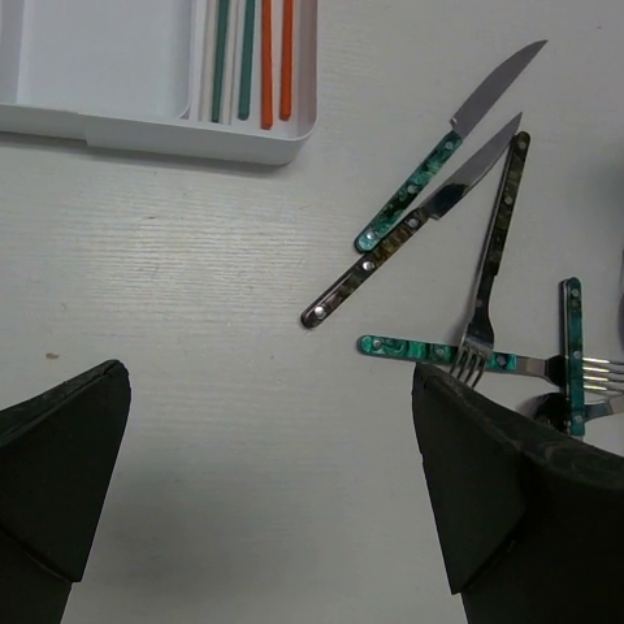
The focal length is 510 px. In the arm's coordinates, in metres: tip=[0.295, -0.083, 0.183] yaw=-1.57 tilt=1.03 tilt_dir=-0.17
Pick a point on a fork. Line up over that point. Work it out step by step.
Fork: pixel (473, 354)
Spot straight below the gripper: (204, 378)
Offset right in the image ≈ 0.179 m
Offset up in the image ≈ 0.016 m
Image right, in the arm's axes = (cos(yaw), sin(yaw)) = (cos(-1.57), sin(-1.57)) = (0.001, -1.000)
Image up, in the arm's axes = (-sin(yaw), cos(yaw)) = (1.000, 0.001)
Move = offset right × image right + offset up × image up = 0.179 × (0.001, -1.000) + 0.016 × (1.000, 0.001) = (0.016, -0.179) m
Goal = tip + move = (0.295, -0.083) + (0.016, -0.179) = (0.311, -0.262) m
Distance to move = √(0.016² + (-0.179)²) = 0.180 m
Lined up before moving (within 0.02 m)? 0.180 ≥ 0.02, so no
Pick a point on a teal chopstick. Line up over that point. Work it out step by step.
Teal chopstick: pixel (246, 85)
Spot straight below the gripper: (204, 378)
Offset right in the image ≈ 0.021 m
Offset up in the image ≈ 0.189 m
Image right, in the arm's axes = (cos(yaw), sin(yaw)) = (cos(-1.57), sin(-1.57)) = (0.001, -1.000)
Image up, in the arm's axes = (-sin(yaw), cos(yaw)) = (1.000, 0.001)
Move = offset right × image right + offset up × image up = 0.021 × (0.001, -1.000) + 0.189 × (1.000, 0.001) = (0.189, -0.021) m
Goal = tip + move = (0.295, -0.083) + (0.189, -0.021) = (0.484, -0.104) m
Distance to move = √(0.189² + (-0.021)²) = 0.190 m
Lined up before moving (within 0.02 m)? 0.190 ≥ 0.02, so no
